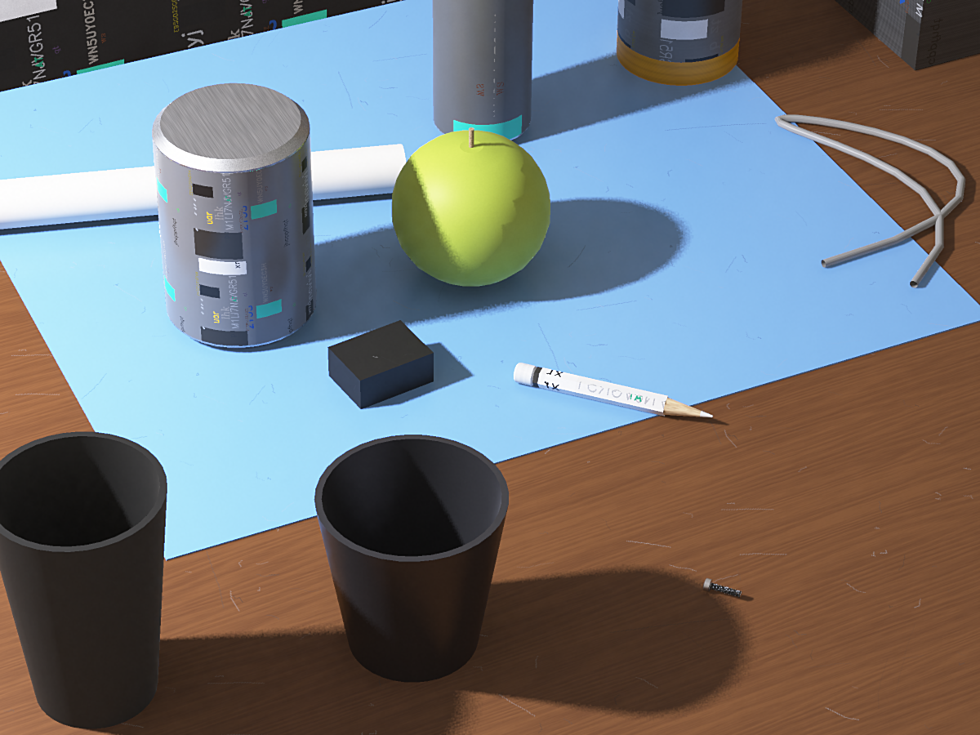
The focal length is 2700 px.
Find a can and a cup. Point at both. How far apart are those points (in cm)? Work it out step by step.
Can: pixel (235, 215), depth ≈ 125.5 cm
Cup: pixel (91, 588), depth ≈ 105.0 cm
Gap in the image plane ≈ 16.1 cm
Depth gap = 125.5 − 105.0 = 20.5 cm
Straight-line distance = √(gap in the image plane² + depth gap²) = √(16.1² + 20.5²) = 26.1 cm
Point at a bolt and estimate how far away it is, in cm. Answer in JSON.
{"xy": [720, 588], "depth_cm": 117.3}
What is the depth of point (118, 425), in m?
1.26
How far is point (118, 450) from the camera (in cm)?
108.9
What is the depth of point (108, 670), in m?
1.09
